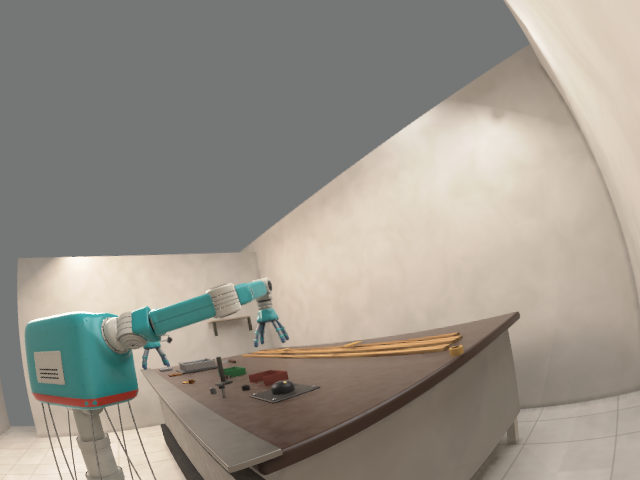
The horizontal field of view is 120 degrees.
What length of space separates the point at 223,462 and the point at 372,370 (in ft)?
2.746

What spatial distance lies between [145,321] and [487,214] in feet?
7.339

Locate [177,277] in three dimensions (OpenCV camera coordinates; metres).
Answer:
(-2.076, 0.546, 4.111)

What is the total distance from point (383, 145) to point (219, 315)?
2501mm

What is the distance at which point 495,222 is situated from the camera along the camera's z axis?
6.619ft

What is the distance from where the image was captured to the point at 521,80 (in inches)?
68.17

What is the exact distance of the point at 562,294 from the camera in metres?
1.596

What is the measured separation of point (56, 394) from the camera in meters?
0.608

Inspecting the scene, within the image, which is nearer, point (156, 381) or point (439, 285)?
point (156, 381)

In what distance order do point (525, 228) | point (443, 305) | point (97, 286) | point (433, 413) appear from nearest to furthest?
point (433, 413), point (525, 228), point (443, 305), point (97, 286)

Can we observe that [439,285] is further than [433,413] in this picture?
Yes

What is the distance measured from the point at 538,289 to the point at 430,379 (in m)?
1.470

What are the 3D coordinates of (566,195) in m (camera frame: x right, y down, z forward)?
(1.651, -0.298, 1.572)

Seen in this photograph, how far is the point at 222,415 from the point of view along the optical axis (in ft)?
2.819

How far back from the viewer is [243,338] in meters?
4.406

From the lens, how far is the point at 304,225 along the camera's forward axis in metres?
3.932

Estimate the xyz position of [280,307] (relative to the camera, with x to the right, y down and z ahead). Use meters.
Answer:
(-0.587, 1.002, 4.449)

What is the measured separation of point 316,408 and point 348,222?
2.590m

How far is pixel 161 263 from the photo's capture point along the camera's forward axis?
402.7 centimetres

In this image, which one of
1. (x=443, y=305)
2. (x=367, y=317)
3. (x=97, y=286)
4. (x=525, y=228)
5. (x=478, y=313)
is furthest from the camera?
(x=97, y=286)

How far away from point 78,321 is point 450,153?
2585 millimetres

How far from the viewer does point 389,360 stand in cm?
131.2

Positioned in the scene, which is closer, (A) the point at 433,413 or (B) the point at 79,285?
(A) the point at 433,413
